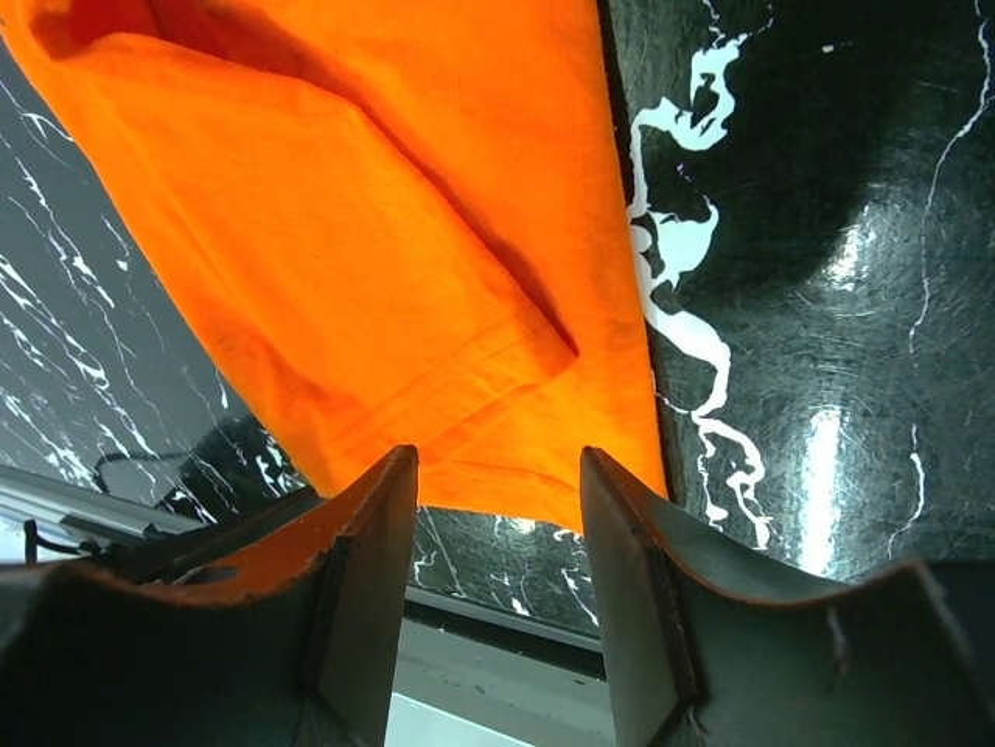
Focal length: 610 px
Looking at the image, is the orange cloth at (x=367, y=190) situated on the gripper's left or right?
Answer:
left
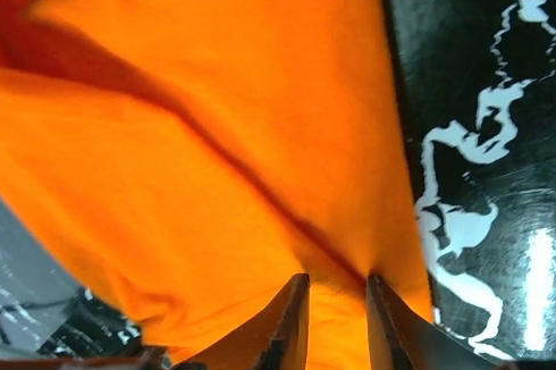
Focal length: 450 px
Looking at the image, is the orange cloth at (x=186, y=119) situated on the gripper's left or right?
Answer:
left
